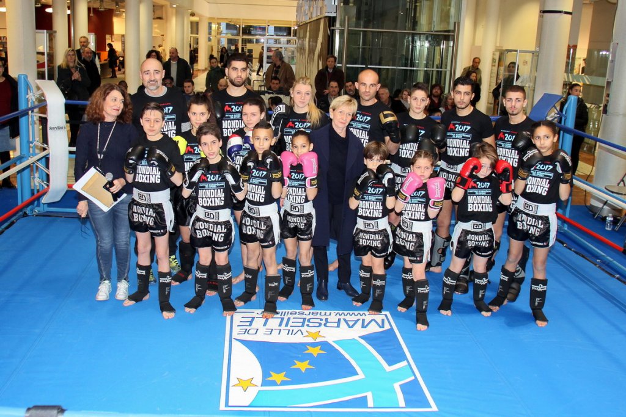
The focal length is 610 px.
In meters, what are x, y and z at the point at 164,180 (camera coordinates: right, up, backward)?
(-1.01, 0.19, -4.13)

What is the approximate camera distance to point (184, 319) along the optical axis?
4.18 metres

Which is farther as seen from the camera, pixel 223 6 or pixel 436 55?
pixel 223 6

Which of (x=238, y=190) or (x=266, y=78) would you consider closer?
(x=238, y=190)

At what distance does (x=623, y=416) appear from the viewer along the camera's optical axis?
10.8 feet

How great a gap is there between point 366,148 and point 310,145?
41 cm

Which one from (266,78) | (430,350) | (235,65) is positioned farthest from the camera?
(266,78)

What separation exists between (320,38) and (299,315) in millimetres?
7405

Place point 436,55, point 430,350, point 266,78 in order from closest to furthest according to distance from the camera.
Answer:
1. point 430,350
2. point 436,55
3. point 266,78

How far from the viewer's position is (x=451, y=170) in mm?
4898

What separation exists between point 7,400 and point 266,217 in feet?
6.11

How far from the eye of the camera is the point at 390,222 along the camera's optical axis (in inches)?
191

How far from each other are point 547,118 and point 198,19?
31.5 m

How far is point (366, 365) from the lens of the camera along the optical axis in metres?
3.66

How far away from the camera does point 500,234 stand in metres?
4.91

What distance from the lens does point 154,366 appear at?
140 inches

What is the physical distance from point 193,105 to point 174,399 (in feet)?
6.75

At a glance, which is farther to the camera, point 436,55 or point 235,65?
point 436,55

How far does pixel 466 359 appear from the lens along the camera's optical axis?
150 inches

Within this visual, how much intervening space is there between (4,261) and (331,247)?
9.56 ft

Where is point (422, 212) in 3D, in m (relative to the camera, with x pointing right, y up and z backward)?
(0.75, -0.03, -4.17)

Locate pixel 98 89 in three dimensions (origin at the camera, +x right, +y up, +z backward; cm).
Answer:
(-147, 81, -416)

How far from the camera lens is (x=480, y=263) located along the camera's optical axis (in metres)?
4.38
